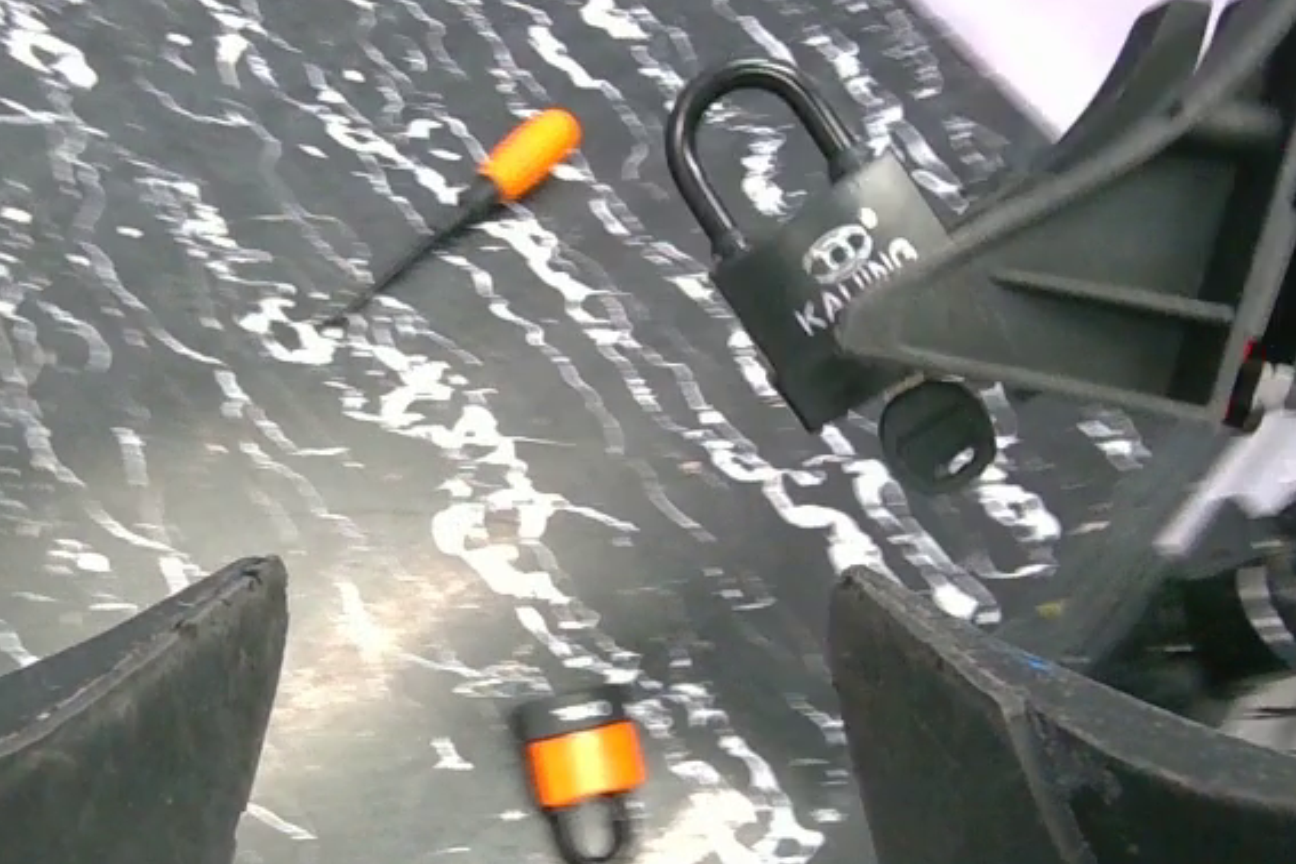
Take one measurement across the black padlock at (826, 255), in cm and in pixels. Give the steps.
Actual span ≈ 11.8 cm
Edges: (720, 67), (955, 483)
Apparent span = √((955 - 720)² + (483 - 67)²) = 478 px
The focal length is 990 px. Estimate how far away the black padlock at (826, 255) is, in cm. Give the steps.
Depth = focal length · actual span / apparent span = 990 · 11.8 / 478 = 24.4 cm
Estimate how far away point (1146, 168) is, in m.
0.212
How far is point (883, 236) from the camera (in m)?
0.230
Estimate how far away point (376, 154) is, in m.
0.519
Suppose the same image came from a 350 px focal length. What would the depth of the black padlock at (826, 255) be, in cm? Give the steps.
Depth = focal length · actual span / apparent span = 350 · 11.8 / 478 = 8.6 cm
